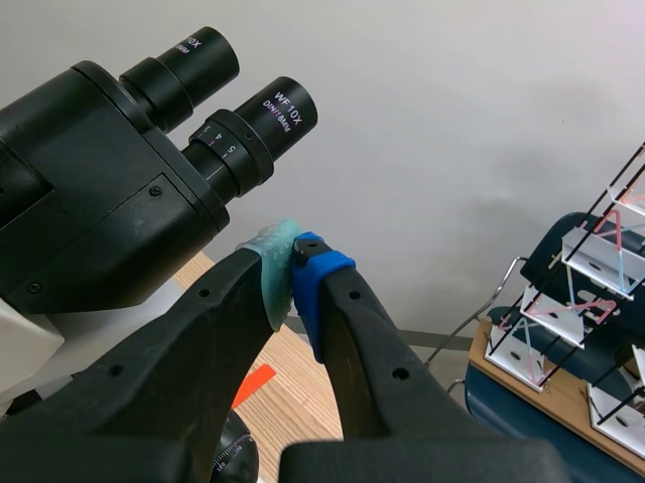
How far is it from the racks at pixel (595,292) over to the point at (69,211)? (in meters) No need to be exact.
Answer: 1.24
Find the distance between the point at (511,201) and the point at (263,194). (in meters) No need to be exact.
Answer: 0.78
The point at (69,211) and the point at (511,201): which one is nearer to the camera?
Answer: point at (69,211)
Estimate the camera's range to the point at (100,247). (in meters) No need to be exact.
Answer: 0.13
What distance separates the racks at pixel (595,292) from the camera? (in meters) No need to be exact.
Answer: 1.06
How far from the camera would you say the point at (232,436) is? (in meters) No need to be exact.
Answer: 0.26
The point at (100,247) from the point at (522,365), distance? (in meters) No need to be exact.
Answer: 1.14
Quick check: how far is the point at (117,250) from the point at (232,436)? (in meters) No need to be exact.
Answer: 0.18
